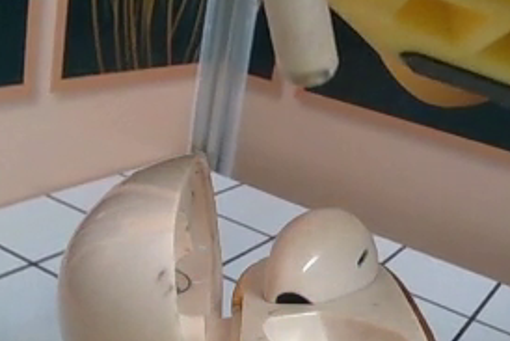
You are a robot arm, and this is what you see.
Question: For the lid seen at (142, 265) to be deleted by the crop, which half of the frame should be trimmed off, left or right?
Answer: Left.

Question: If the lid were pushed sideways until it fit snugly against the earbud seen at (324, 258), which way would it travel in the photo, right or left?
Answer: Right.

